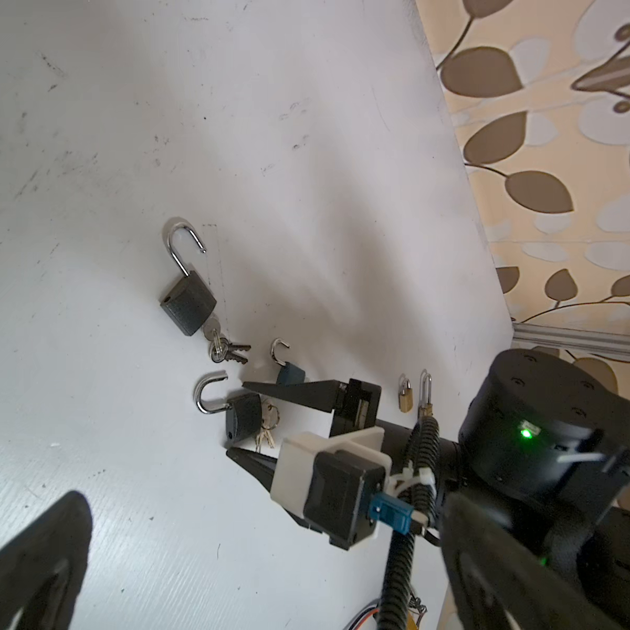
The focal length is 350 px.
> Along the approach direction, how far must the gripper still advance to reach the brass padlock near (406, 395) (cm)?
31.8 cm
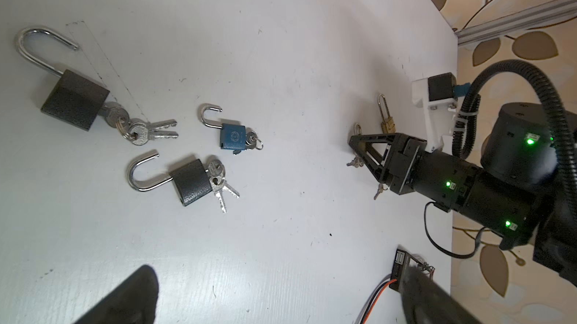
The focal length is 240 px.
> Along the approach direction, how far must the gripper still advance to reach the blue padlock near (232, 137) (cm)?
16.1 cm
